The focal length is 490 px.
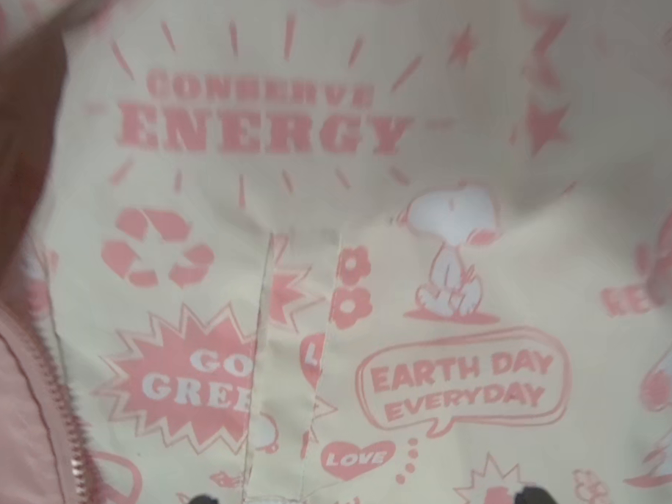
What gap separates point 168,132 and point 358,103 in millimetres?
57

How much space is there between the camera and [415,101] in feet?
0.467

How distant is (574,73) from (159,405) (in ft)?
0.574

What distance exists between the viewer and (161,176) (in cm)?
15.0

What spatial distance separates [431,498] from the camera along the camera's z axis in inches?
7.34

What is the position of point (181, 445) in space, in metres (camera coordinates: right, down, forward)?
(-0.059, 0.069, 0.189)

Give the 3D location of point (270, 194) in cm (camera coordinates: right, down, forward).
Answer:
(-2.0, -1.7, 15.2)

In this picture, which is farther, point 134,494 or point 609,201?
point 134,494

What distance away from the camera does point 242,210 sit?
153 mm

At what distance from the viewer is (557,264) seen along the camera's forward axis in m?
0.155

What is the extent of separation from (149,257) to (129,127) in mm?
39

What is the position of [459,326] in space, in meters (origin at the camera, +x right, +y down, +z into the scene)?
(0.041, 0.023, 0.165)

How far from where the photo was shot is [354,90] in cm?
14.1

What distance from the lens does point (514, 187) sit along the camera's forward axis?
5.89 inches

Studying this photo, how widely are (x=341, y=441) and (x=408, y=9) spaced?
13.9 cm

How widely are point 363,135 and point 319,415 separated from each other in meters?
0.096

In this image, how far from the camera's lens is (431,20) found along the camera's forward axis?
0.138 m

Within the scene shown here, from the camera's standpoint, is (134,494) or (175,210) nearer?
(175,210)

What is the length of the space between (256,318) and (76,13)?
0.105 m

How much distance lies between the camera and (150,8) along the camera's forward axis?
138mm
